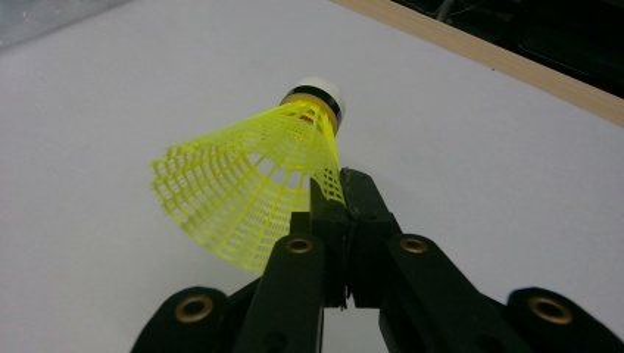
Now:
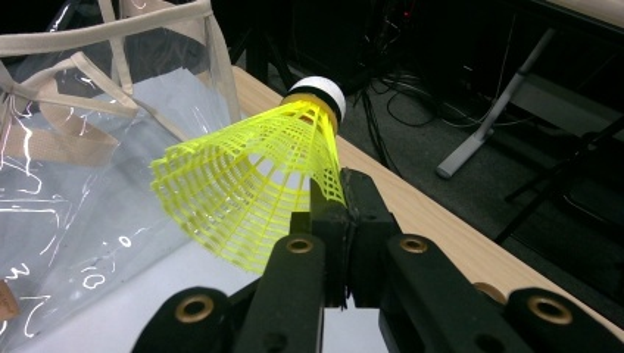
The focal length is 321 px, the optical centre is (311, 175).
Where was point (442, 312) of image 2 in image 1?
on the gripper
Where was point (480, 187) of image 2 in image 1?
hidden
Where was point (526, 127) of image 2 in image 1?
[483, 16]
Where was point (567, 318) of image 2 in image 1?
on the gripper
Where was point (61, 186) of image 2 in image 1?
out of view
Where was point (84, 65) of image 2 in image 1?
out of view
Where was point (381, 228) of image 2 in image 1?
on the gripper
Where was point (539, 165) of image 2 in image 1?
hidden
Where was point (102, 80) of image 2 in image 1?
out of view
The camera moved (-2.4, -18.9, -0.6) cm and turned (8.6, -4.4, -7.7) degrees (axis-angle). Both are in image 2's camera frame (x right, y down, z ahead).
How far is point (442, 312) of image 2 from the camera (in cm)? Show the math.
Match in image 1: it moves with the camera, so can't triangulate
Depth by eye: about 5.2 cm
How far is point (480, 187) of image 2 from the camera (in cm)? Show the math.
Match in image 1: hidden, so can't triangulate
Depth by eye: about 137.3 cm
